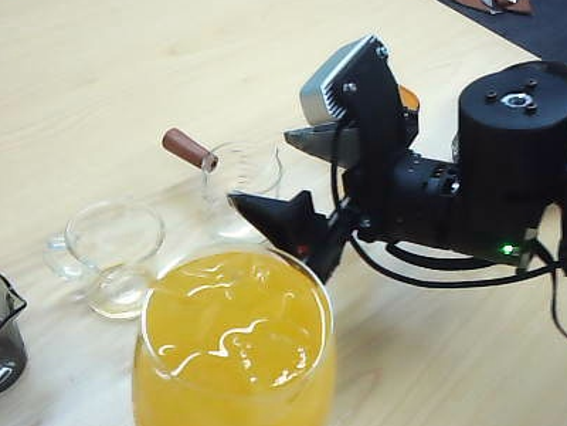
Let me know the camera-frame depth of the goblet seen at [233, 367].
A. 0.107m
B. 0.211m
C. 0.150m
B
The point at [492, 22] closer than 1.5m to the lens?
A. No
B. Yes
A
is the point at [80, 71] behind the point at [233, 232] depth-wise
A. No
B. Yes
B
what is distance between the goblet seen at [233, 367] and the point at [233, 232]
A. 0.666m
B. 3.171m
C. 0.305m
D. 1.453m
C
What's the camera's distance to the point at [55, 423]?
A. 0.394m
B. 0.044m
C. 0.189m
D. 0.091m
A
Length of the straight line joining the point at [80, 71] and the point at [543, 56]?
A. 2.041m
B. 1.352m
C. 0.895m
A
